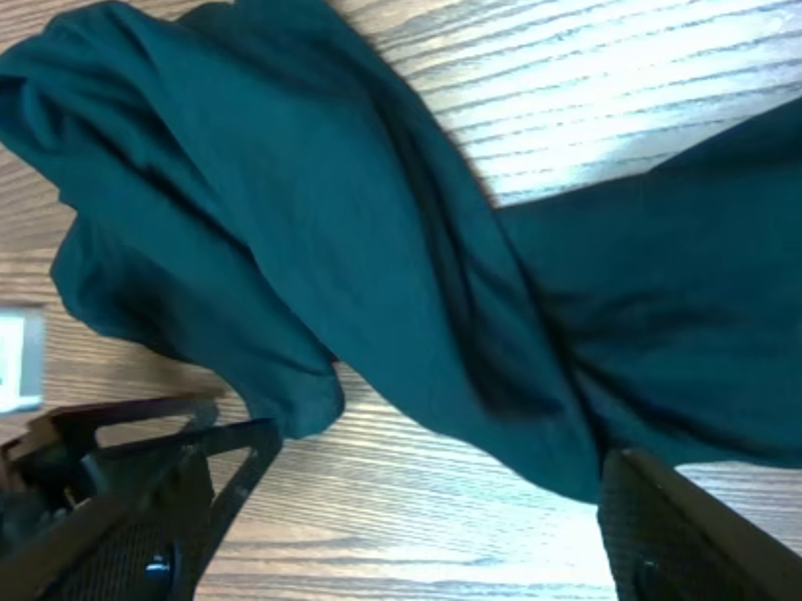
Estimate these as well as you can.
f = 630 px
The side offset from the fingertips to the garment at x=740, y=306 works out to 0.132 metres right.
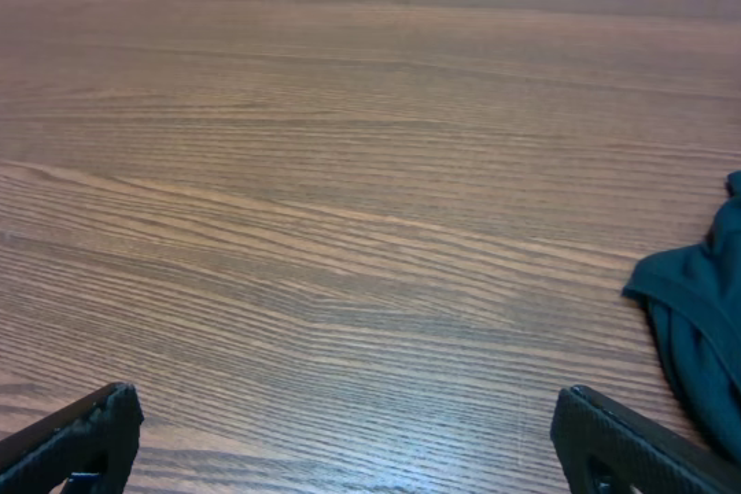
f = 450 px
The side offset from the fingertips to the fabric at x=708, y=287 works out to 0.203 metres right.
